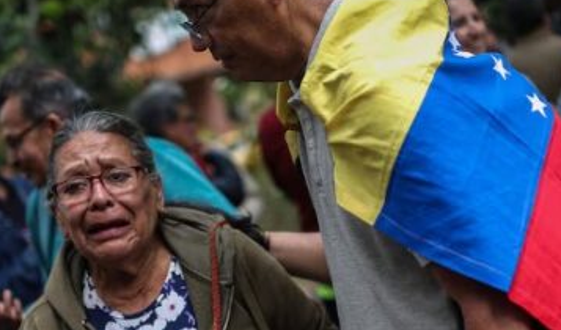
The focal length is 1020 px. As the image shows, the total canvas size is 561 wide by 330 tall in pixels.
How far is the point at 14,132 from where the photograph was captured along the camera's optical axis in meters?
3.95

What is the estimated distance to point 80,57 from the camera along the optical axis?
10.6 metres

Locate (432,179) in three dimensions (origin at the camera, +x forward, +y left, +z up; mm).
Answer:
(1757, -261, -26)

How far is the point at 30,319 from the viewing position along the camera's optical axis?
8.57 ft

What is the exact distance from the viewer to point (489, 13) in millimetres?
8550

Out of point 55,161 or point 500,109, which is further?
point 55,161

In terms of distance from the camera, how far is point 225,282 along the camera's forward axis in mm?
2528

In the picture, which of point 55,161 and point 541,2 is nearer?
point 55,161

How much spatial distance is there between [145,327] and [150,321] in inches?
0.8

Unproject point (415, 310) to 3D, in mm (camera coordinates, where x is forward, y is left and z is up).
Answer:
(1902, -253, -272)

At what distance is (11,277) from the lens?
454 cm

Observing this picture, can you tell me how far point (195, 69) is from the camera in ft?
103

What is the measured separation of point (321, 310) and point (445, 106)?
1082 mm

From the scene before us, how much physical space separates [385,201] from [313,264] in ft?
3.31

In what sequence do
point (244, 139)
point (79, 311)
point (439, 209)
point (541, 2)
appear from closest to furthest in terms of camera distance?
point (439, 209) < point (79, 311) < point (541, 2) < point (244, 139)

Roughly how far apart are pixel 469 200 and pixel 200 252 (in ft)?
3.33

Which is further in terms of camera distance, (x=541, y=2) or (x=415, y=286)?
(x=541, y=2)

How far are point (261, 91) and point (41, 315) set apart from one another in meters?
11.2

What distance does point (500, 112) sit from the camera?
187 centimetres

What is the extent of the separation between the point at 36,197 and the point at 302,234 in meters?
1.53

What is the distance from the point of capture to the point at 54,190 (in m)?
2.68

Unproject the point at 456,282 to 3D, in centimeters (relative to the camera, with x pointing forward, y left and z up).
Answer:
(178, -31, -20)

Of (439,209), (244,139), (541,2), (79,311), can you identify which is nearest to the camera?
(439,209)
